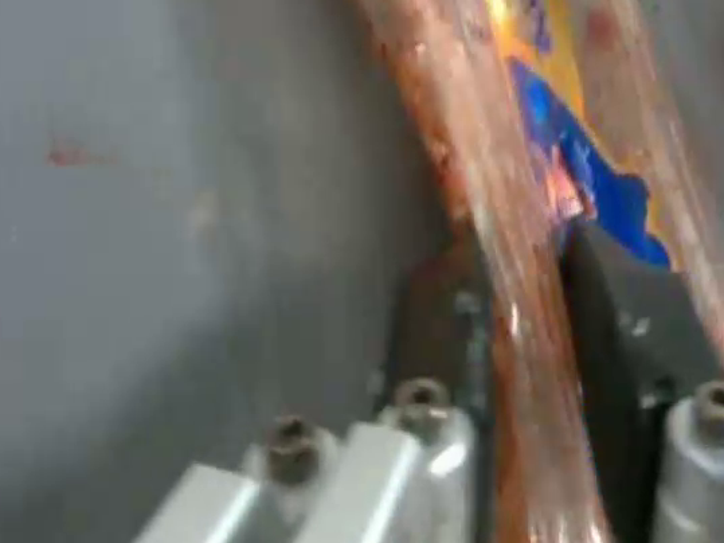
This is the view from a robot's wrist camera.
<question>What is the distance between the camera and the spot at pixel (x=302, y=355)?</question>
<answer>The camera is 12.7 cm from the spot at pixel (x=302, y=355).</answer>
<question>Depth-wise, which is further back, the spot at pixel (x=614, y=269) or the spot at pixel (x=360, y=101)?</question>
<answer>I'd go with the spot at pixel (x=360, y=101).</answer>
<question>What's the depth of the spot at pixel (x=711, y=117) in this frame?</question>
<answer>Looks like 28.7 cm.</answer>
